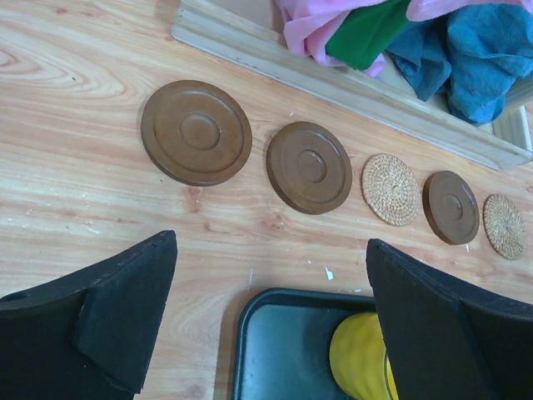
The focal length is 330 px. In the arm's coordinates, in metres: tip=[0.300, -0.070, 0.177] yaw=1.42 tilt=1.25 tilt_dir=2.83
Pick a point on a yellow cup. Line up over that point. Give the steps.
Yellow cup: at (360, 362)
Spot straight below the gripper: (191, 277)
Gap right in the image ≈ 0.147 m
Gap up in the image ≈ -0.069 m
Image right, in the arm's axes = (cos(yaw), sin(yaw)) = (cos(1.42), sin(1.42)) = (0.150, 0.989)
Image up, in the arm's axes = (-sin(yaw), cos(yaw)) = (-0.989, 0.150)
Move = gap right × image right + gap up × image up = 0.147 × (0.150, 0.989) + (-0.069) × (-0.989, 0.150) = (0.090, 0.135) m
New position = tip + move = (0.300, -0.070) + (0.090, 0.135) = (0.390, 0.065) m
Length of the move = √(0.090² + 0.135²) = 0.162 m
Lined up already (within 0.02 m)? 0.162 ≥ 0.02, so no
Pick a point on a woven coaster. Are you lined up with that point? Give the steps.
Woven coaster: at (391, 192)
Spot straight below the gripper: (191, 277)
Gap right in the image ≈ 0.245 m
Gap up in the image ≈ 0.126 m
Image right, in the arm's axes = (cos(yaw), sin(yaw)) = (cos(1.42), sin(1.42)) = (0.150, 0.989)
Image up, in the arm's axes = (-sin(yaw), cos(yaw)) = (-0.989, 0.150)
Move = gap right × image right + gap up × image up = 0.245 × (0.150, 0.989) + 0.126 × (-0.989, 0.150) = (-0.088, 0.261) m
New position = tip + move = (0.300, -0.070) + (-0.088, 0.261) = (0.212, 0.191) m
Length of the move = √((-0.088)² + 0.261²) = 0.275 m
Lined up (within 0.02 m)? 0.275 ≥ 0.02, so no
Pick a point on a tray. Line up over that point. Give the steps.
Tray: at (287, 325)
Spot straight below the gripper: (191, 277)
Gap right in the image ≈ 0.100 m
Gap up in the image ≈ -0.038 m
Image right, in the arm's axes = (cos(yaw), sin(yaw)) = (cos(1.42), sin(1.42)) = (0.150, 0.989)
Image up, in the arm's axes = (-sin(yaw), cos(yaw)) = (-0.989, 0.150)
Move = gap right × image right + gap up × image up = 0.100 × (0.150, 0.989) + (-0.038) × (-0.989, 0.150) = (0.053, 0.093) m
New position = tip + move = (0.300, -0.070) + (0.053, 0.093) = (0.353, 0.023) m
Length of the move = √(0.053² + 0.093²) = 0.107 m
Lined up already (within 0.02 m)? 0.107 ≥ 0.02, so no
